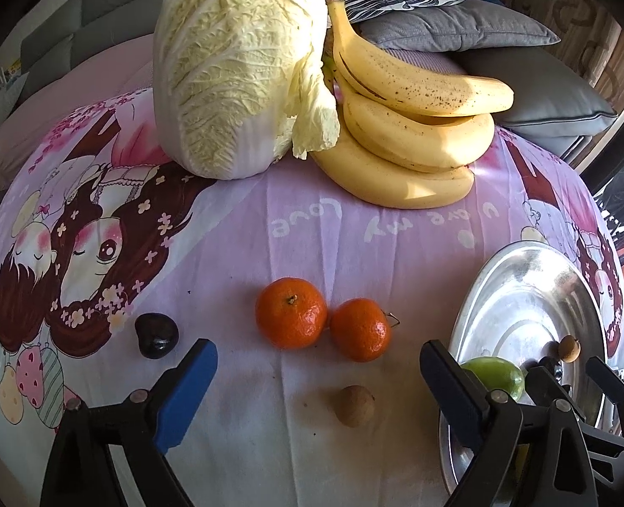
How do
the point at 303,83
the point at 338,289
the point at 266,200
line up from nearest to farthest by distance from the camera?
the point at 303,83 → the point at 338,289 → the point at 266,200

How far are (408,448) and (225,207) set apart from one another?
8.42 inches

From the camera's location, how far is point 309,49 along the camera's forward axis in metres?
0.106

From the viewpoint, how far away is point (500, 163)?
24.9 cm

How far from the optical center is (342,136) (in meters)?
0.171

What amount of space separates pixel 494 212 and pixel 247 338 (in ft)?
0.812

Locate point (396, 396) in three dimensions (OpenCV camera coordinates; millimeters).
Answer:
(53, 88, 138)

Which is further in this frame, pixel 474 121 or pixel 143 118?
pixel 143 118

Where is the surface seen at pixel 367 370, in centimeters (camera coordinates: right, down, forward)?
(3.4, 7.2, 14.6)

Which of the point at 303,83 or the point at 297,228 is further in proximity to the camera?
the point at 297,228

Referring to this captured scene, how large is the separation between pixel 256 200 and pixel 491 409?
190 millimetres

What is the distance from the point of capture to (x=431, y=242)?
7.41 inches

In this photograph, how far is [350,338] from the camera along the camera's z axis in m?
0.134

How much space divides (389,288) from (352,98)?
13.4 cm

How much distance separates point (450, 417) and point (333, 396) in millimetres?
81

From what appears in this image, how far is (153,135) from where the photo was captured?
0.756 ft

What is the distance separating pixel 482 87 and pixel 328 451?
28.3 cm

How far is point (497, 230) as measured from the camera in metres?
0.198

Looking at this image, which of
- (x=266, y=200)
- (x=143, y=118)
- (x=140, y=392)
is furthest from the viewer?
(x=143, y=118)

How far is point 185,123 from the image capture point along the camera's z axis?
0.128 m

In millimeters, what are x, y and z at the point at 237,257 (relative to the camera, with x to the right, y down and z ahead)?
(-51, 2, 171)

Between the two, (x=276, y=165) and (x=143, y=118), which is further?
(x=143, y=118)

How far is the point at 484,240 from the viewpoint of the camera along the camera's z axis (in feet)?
0.626
